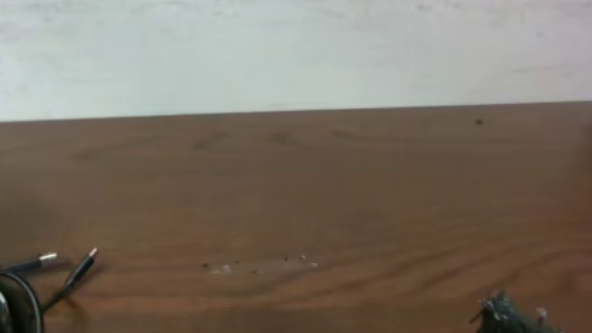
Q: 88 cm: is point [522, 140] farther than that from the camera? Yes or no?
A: No
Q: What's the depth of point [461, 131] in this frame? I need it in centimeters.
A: 55.7
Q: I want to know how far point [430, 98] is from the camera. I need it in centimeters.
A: 64.7
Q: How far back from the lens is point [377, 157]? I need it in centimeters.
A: 50.1
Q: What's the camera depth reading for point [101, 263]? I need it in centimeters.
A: 33.8
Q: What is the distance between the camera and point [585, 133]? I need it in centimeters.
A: 56.3
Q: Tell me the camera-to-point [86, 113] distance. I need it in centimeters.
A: 56.6
